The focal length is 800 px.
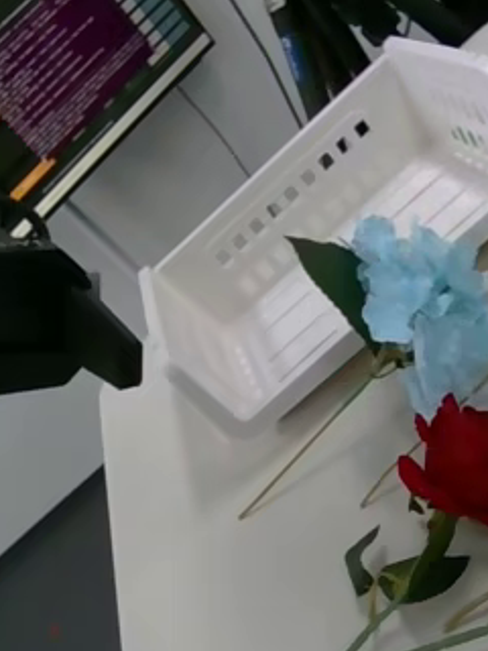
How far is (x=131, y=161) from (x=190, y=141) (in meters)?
0.173

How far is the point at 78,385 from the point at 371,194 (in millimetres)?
1920

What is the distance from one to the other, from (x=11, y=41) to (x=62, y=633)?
1531mm

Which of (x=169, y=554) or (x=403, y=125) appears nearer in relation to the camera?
(x=169, y=554)

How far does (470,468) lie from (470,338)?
0.113m

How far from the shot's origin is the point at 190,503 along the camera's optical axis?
735 mm

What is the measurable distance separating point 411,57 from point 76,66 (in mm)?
1419

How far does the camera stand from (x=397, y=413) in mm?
612

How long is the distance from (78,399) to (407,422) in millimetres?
2198

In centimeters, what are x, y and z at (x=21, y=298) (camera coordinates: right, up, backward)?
(-9.0, 1.0, -34.2)

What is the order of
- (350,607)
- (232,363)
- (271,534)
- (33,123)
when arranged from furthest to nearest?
1. (33,123)
2. (232,363)
3. (271,534)
4. (350,607)

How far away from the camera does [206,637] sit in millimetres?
580

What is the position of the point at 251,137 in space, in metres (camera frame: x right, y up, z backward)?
(0.026, 0.524, -2.383)

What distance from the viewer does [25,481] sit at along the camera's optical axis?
275.5cm

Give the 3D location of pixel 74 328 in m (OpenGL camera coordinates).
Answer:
(-0.071, -0.002, -0.348)

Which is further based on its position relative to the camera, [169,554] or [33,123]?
[33,123]

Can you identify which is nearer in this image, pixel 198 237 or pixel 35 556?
pixel 198 237

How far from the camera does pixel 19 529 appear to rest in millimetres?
2818

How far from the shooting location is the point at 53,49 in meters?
2.010

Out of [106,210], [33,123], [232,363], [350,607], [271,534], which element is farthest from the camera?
[106,210]

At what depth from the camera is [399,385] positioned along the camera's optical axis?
25.05 inches

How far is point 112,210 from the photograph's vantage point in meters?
2.368

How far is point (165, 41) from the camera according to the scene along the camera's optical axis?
2140 millimetres
